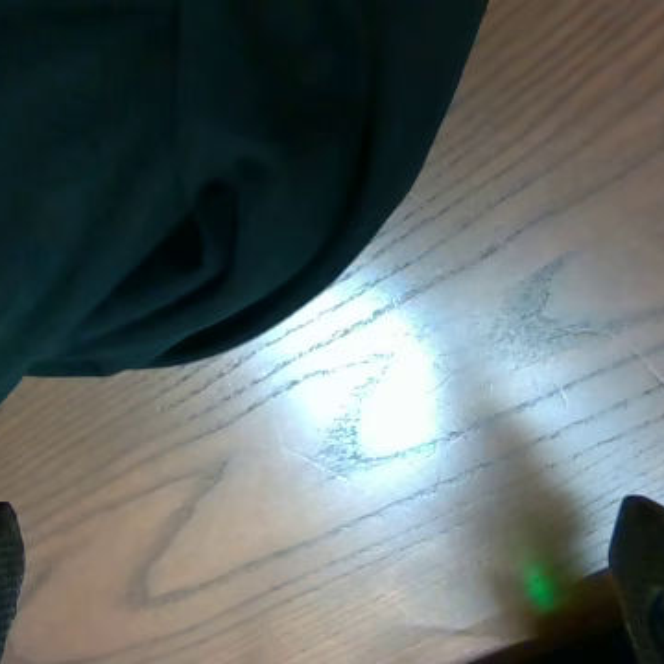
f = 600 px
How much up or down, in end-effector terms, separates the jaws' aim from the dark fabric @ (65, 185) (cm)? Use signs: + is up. +3.3
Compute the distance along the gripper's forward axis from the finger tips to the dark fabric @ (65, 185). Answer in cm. 12.6
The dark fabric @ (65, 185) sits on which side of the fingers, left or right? left
